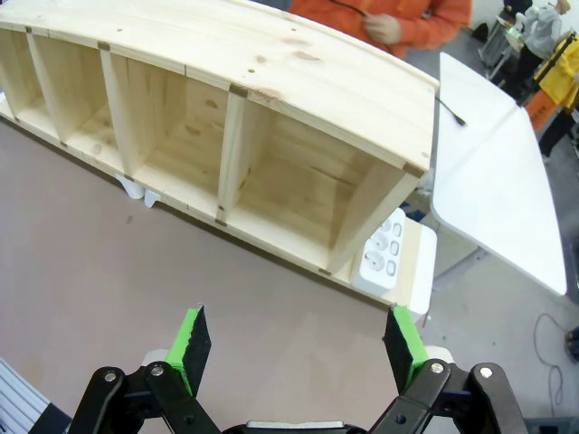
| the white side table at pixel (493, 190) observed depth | 35.9 inches |
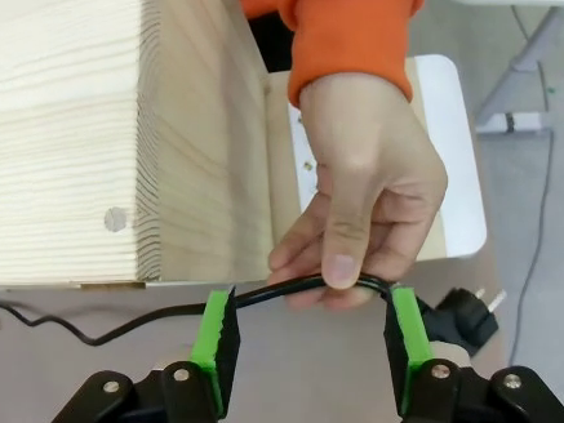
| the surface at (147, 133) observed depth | 6.1 inches |
